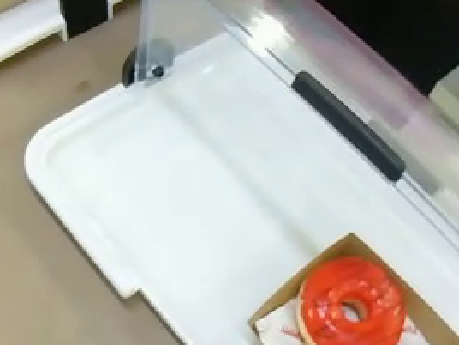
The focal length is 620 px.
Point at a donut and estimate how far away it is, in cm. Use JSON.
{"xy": [350, 301], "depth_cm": 50.3}
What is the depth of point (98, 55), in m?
0.621
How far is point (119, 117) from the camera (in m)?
0.573
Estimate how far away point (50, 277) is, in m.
0.504
